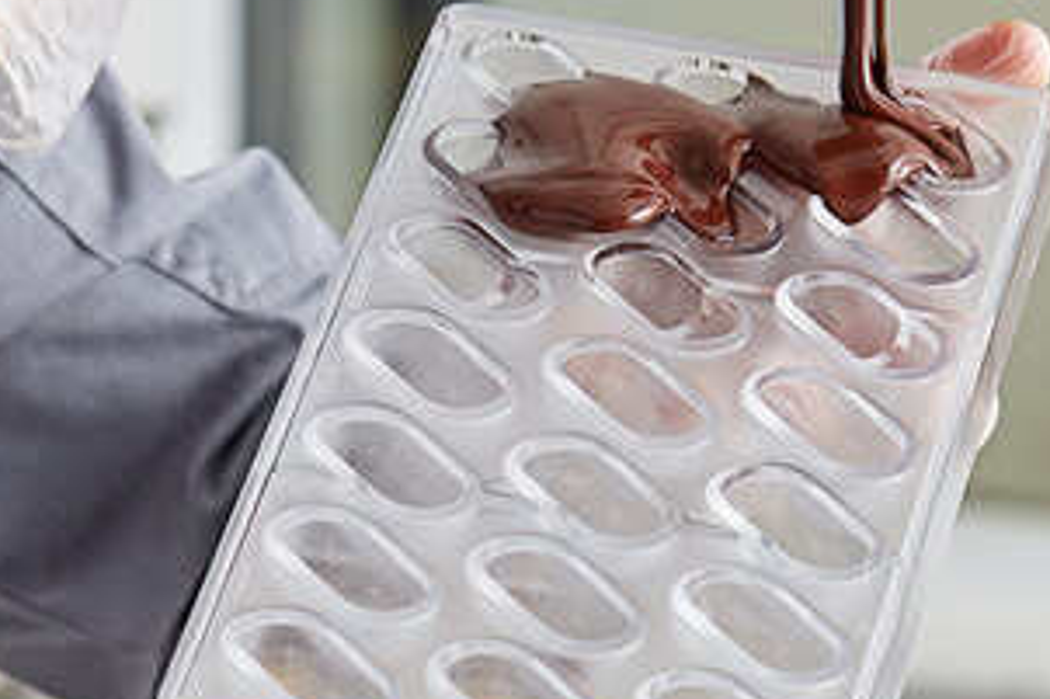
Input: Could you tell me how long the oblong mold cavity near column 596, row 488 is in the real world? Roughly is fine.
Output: That's around 4cm.
